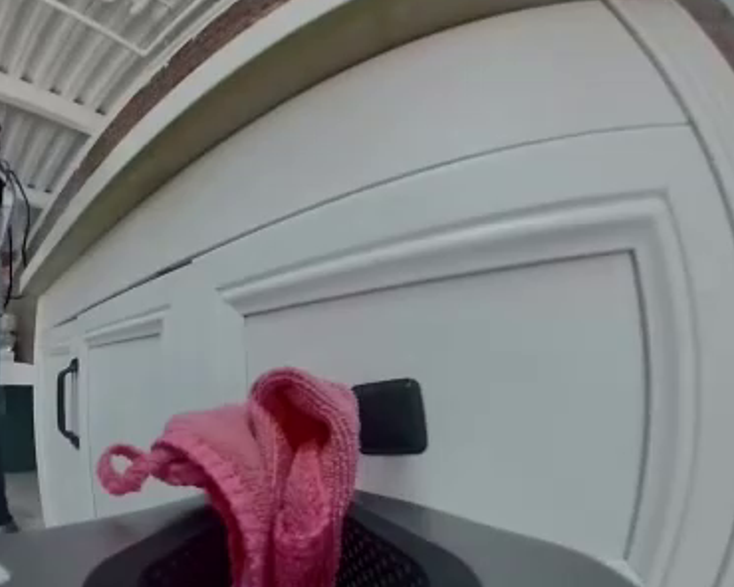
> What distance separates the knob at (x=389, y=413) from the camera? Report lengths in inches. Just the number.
4.5
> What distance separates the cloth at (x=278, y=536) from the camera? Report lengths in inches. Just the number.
2.4
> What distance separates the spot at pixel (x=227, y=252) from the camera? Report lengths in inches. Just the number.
7.2
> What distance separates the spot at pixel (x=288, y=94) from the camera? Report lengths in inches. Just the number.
7.4
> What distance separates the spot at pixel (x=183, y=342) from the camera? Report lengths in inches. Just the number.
7.4
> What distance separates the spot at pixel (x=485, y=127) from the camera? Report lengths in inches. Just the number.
5.4
